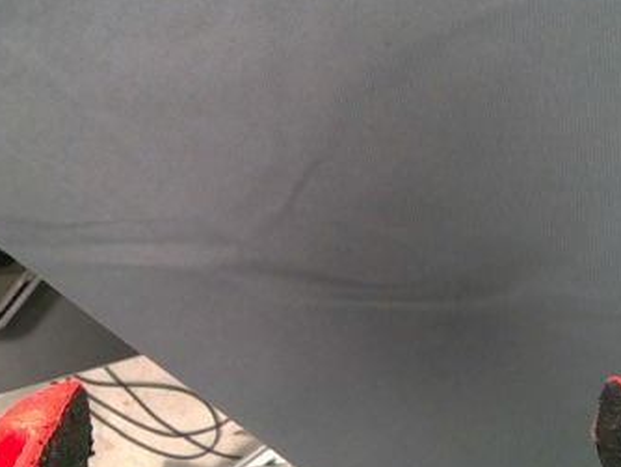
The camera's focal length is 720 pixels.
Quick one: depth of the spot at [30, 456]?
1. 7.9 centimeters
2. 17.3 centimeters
1.
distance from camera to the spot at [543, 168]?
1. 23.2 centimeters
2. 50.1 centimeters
1.
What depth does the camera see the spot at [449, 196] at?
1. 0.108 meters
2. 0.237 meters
2.
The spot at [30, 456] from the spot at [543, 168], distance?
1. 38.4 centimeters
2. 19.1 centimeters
2.
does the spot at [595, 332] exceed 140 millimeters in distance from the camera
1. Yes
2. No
1.
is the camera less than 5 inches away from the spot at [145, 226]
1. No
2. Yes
1.
